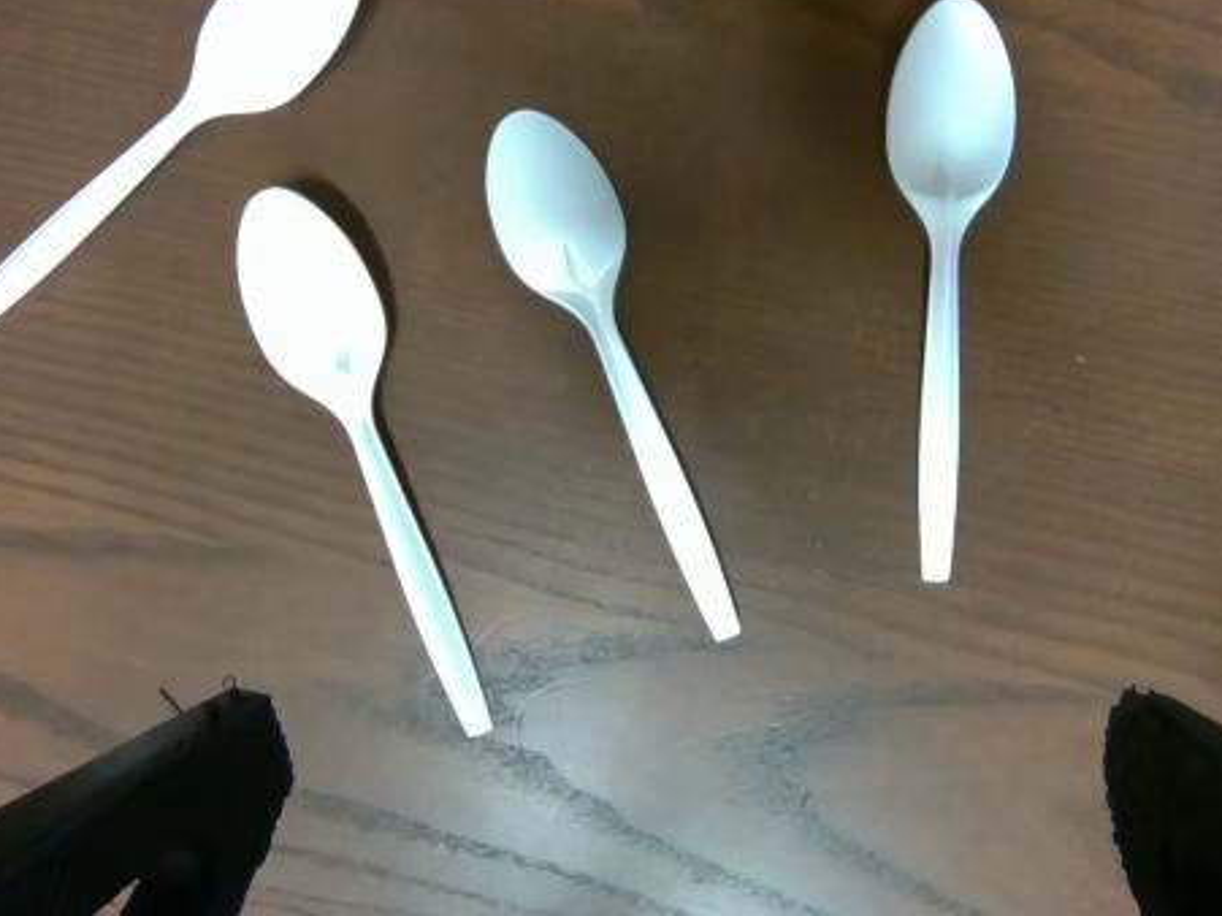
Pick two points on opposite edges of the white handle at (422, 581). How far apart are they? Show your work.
Real size ≈ 10.0 cm
Opposite edges: (361, 418), (479, 732)
Apparent size = √((479 − 361)² + (732 − 418)²) = 335 px
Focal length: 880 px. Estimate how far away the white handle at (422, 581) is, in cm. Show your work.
Distance = focal length × real size / apparent size = 880 × 10.0 / 335 = 26.3 cm
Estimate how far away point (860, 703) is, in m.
0.263
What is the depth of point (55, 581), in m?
0.262
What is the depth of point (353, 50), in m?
0.264
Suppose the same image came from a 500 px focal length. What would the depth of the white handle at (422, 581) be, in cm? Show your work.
Distance = focal length × real size / apparent size = 500 × 10.0 / 335 = 14.9 cm
